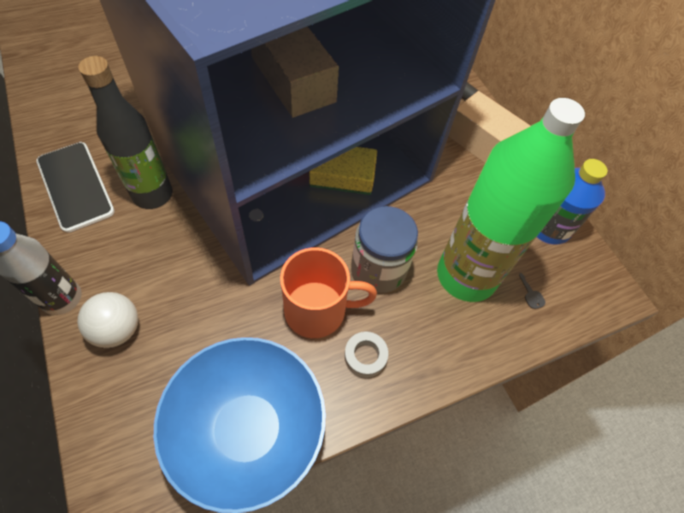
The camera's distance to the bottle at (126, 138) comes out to 60.1 cm.
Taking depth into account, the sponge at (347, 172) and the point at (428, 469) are 103.4 cm apart.
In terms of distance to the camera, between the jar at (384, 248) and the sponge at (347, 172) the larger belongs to the sponge.
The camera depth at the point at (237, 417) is 58.5 cm.
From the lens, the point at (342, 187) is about 74.1 cm away.
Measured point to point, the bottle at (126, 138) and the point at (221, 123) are 13.0 cm apart.
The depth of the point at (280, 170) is 53.5 cm.
